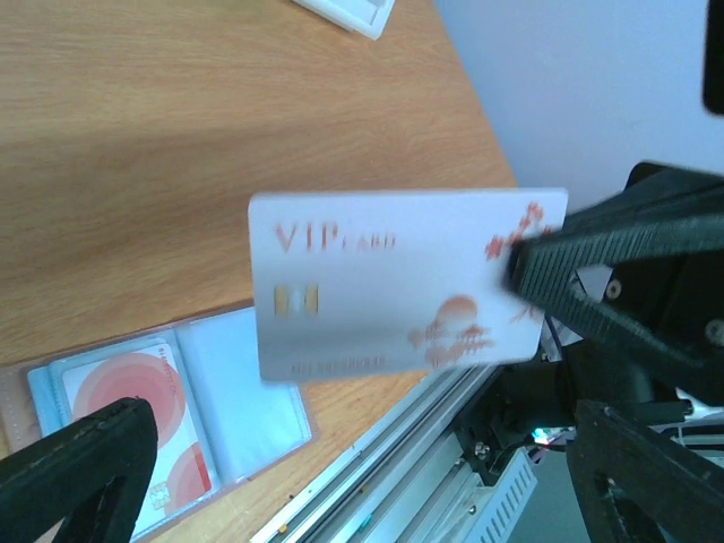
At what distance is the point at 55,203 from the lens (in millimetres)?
240

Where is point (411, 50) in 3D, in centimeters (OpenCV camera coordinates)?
(6.7, -27.5, 55.6)

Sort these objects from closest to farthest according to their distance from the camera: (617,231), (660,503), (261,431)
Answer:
(660,503) → (617,231) → (261,431)

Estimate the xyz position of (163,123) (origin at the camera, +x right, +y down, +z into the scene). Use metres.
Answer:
(-0.132, -0.097, 0.297)

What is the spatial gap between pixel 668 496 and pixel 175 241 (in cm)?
27.3

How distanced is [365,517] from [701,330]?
25.7 cm

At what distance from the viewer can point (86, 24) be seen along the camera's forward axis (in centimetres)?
28.2

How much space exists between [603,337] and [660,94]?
1.873ft

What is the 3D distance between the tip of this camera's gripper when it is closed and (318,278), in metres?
0.037

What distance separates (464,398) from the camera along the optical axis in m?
0.416

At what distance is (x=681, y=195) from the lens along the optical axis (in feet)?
0.430

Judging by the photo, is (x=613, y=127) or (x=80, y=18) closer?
(x=80, y=18)

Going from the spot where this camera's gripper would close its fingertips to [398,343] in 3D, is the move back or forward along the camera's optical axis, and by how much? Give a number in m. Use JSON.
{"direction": "forward", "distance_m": 0.030}

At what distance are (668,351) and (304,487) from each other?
0.236 meters

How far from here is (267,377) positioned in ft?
0.401

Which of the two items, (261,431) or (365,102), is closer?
(261,431)

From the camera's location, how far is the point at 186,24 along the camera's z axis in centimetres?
33.4

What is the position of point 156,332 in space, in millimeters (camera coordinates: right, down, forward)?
(-116, 37, 253)

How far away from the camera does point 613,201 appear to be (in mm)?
134

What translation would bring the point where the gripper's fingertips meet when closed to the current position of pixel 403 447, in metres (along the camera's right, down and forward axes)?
(0.036, 0.111, 0.262)

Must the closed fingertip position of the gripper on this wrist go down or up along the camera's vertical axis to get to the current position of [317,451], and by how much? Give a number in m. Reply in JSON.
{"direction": "down", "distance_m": 0.092}

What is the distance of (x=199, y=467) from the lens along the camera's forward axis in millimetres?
240

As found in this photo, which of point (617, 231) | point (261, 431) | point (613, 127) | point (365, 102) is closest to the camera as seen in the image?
point (617, 231)

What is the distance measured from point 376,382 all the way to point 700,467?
0.300m

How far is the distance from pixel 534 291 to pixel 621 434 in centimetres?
5.1

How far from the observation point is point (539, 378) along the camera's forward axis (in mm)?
414

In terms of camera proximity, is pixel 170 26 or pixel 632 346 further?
pixel 170 26
